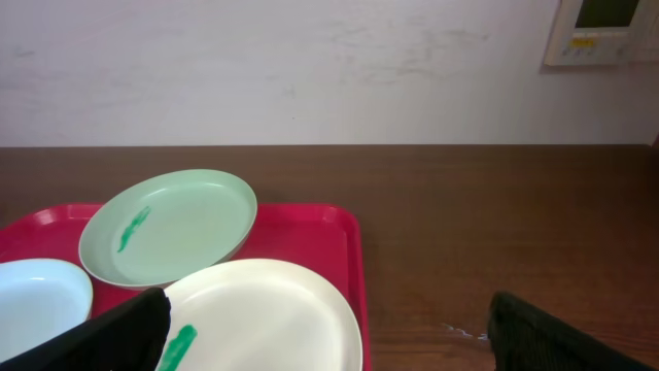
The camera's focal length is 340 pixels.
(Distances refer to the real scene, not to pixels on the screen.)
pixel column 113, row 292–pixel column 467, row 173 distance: 0.482 metres.
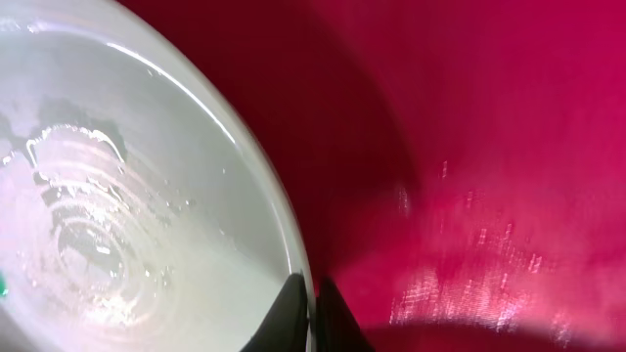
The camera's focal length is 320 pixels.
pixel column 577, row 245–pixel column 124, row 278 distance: 0.142 metres.
